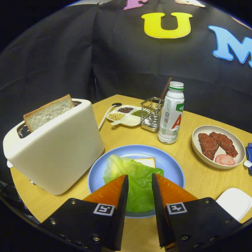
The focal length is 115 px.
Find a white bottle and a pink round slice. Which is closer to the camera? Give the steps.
White bottle: at (171, 113), depth ~ 29.5 cm
Pink round slice: at (225, 160), depth ~ 26.3 cm
Depths: 26.3 < 29.5
Closer to the camera: pink round slice
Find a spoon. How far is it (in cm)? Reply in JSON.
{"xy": [116, 104], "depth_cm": 62.1}
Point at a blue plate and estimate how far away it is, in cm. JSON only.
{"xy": [171, 166], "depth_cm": 25.9}
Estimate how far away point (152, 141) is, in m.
0.377
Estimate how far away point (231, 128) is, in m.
0.429
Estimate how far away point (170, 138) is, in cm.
34.7
